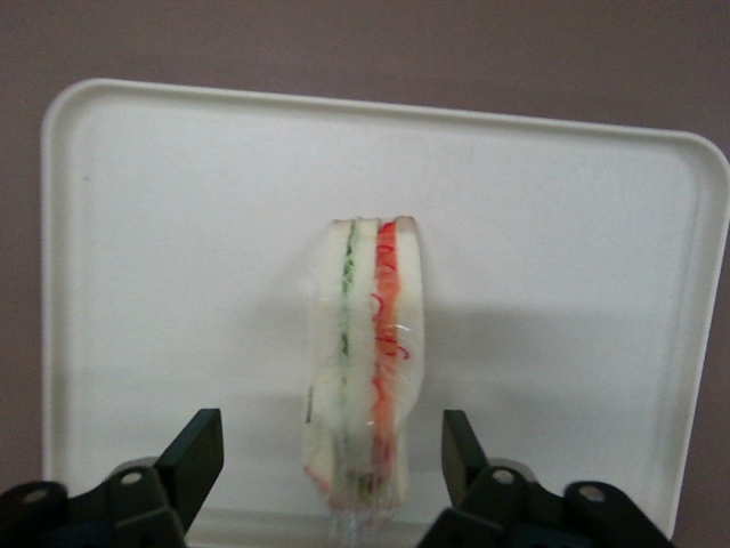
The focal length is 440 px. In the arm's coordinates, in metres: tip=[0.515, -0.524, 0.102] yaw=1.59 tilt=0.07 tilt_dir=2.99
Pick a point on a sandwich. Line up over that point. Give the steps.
Sandwich: pixel (363, 367)
Spot straight below the gripper: (339, 392)
Error right in the image ≈ 0.011 m
Error up in the image ≈ 0.011 m
Image right, in the arm's axes = (cos(yaw), sin(yaw)) = (cos(1.59), sin(1.59)) = (-0.019, 1.000)
Image up, in the arm's axes = (-sin(yaw), cos(yaw)) = (-1.000, -0.019)
Move = error right × image right + error up × image up = 0.011 × (-0.019, 1.000) + 0.011 × (-1.000, -0.019) = (-0.011, 0.011) m
Goal = tip + move = (0.515, -0.524) + (-0.011, 0.011) = (0.504, -0.513) m
Length of the move = √((-0.011)² + 0.011²) = 0.016 m
Lined up to begin with (within 0.02 m)? 0.016 < 0.02, so yes
